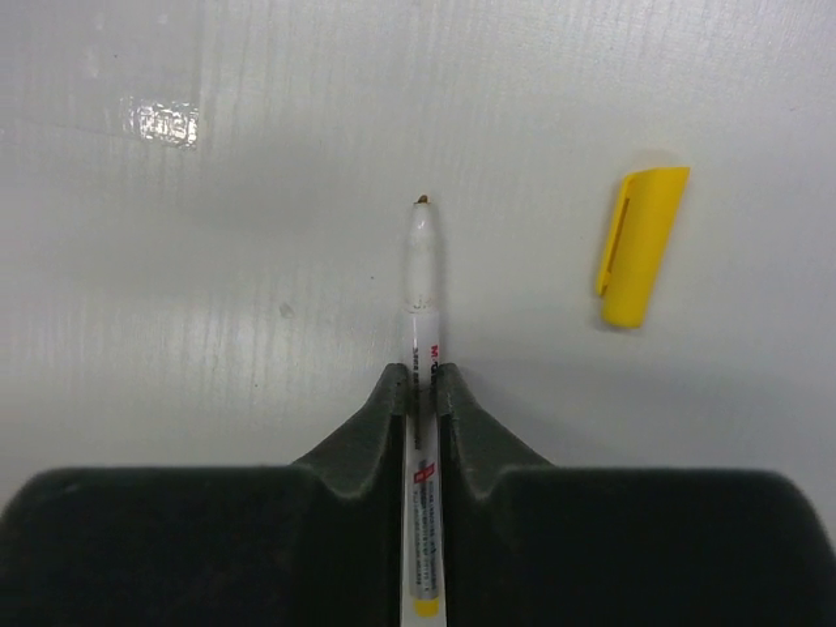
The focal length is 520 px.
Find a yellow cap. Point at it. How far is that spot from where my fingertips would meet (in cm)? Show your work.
Where the fingertips would meet: at (422, 375), depth ≈ 15.0 cm
Yellow cap: at (651, 192), depth ≈ 12.5 cm
Ahead = object depth − fingertip depth = 12.5 − 15.0 = -2.5 cm
Right of the fingertips ≈ 5.6 cm
Down from the fingertips ≈ -4.7 cm
Total distance = √(ahead² + right² + down²) = √((-2.5)² + 5.6² + (-4.7)²) = 7.7 cm
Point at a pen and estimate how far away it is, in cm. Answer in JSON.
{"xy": [422, 316], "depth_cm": 14.2}
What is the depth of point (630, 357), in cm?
14.3
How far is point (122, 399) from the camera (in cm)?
16.5
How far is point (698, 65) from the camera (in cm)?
12.4
